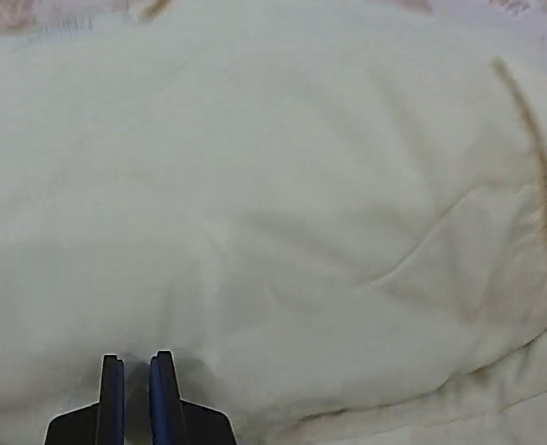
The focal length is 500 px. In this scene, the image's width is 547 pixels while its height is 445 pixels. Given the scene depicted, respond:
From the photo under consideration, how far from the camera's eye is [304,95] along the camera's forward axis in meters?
0.162

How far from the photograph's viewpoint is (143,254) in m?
0.133

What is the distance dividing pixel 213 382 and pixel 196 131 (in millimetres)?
76

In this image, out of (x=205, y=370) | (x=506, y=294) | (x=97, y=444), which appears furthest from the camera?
(x=506, y=294)

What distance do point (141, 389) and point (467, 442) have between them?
0.328ft

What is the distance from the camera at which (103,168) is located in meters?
0.148

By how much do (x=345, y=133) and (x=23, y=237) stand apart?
103 mm

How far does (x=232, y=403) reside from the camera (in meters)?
0.126

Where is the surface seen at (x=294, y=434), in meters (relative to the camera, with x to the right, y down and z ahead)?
(0.008, 0.059, 0.135)

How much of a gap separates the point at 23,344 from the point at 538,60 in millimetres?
344

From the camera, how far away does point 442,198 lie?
0.149m

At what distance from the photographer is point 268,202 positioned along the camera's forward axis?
0.470 feet

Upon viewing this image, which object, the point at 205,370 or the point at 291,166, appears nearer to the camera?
the point at 205,370

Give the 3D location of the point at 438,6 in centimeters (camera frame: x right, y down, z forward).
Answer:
(12.8, -15.2, 32.7)

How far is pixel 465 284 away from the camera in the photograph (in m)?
0.145

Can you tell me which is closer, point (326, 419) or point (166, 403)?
point (166, 403)

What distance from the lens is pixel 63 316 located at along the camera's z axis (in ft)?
0.405

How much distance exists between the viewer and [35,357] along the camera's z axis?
0.118m

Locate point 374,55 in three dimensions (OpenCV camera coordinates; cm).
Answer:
(3.9, -5.9, 17.4)

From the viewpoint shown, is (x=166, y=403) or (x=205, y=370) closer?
(x=166, y=403)

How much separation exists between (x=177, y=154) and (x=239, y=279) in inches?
1.73

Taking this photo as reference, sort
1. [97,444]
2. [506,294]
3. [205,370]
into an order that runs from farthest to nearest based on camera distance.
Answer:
1. [506,294]
2. [205,370]
3. [97,444]

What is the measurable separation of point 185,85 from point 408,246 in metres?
0.090
